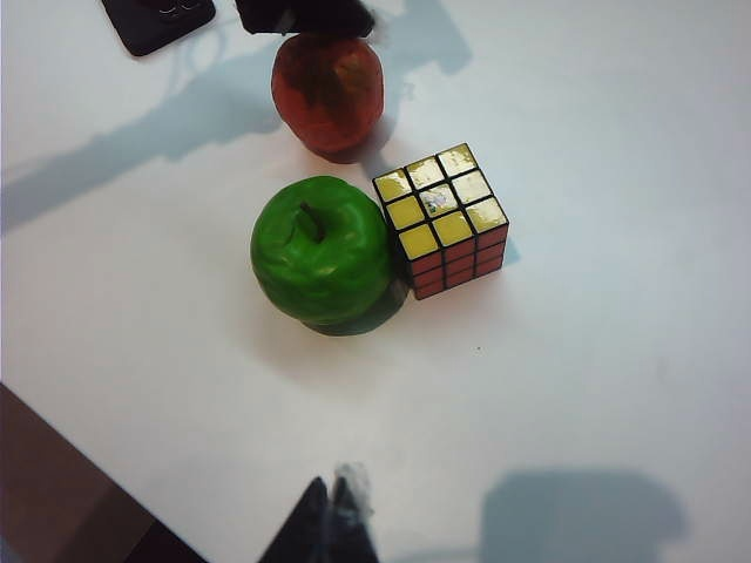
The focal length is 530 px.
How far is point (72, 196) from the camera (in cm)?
39.0
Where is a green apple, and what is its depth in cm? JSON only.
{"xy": [319, 249], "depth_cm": 27.6}
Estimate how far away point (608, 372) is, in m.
0.297
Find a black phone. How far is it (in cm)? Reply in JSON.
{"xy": [156, 18], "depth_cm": 43.6}
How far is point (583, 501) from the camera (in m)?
0.275
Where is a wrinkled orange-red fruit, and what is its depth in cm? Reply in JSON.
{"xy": [326, 93], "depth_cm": 31.9}
